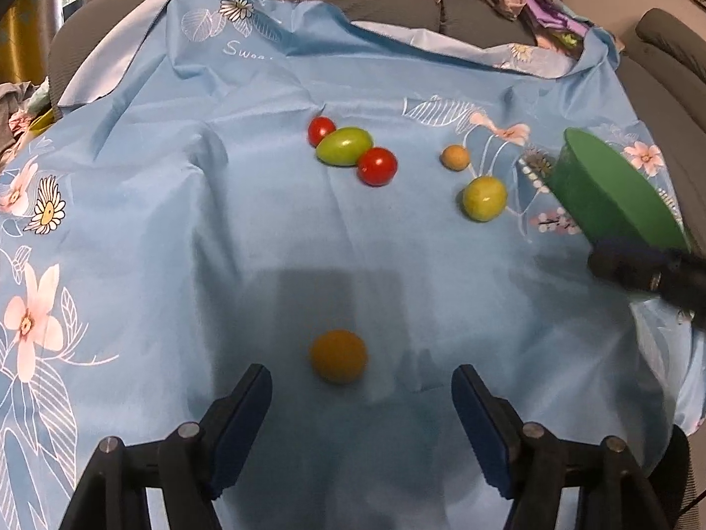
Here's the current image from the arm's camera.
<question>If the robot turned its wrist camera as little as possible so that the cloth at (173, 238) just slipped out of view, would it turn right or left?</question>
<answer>right</answer>
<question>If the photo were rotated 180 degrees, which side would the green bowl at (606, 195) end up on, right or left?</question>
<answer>left</answer>
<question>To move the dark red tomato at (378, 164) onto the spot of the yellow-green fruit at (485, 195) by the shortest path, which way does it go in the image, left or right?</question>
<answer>right</answer>
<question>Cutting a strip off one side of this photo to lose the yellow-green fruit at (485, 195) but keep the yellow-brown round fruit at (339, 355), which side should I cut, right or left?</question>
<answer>right</answer>
